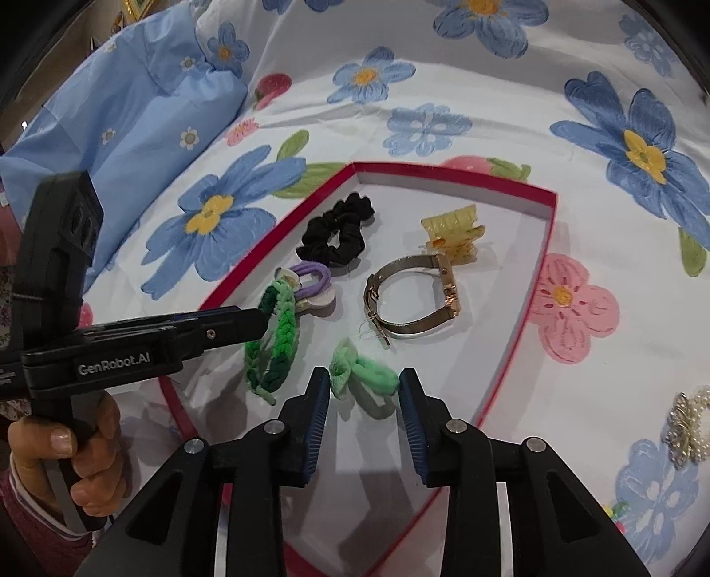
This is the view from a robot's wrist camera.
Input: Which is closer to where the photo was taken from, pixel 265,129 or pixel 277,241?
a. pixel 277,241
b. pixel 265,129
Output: a. pixel 277,241
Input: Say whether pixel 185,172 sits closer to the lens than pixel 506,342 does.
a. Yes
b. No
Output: b. No
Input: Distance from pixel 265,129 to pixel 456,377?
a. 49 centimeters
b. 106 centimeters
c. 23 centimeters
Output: a. 49 centimeters
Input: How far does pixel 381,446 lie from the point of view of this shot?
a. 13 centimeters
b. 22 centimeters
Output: a. 13 centimeters
